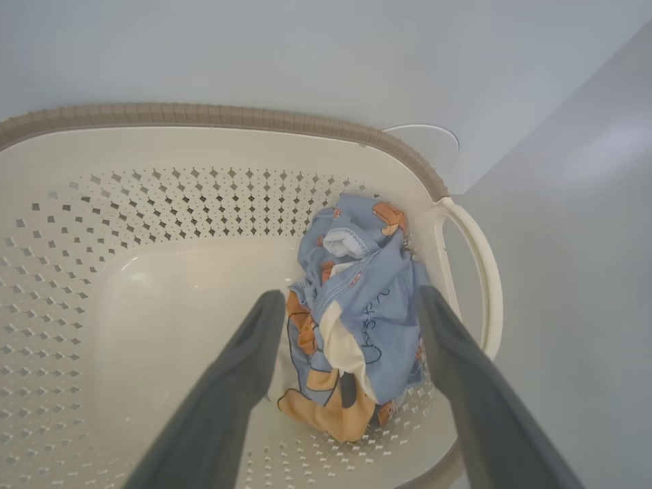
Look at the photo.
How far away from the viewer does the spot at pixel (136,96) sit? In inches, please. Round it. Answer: 8
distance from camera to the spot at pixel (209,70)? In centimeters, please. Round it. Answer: 20
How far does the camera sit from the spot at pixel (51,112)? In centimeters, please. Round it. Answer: 22
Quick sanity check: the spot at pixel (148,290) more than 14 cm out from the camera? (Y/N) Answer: Y
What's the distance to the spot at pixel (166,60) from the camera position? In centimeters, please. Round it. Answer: 19
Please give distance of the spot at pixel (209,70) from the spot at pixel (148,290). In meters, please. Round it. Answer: 0.23
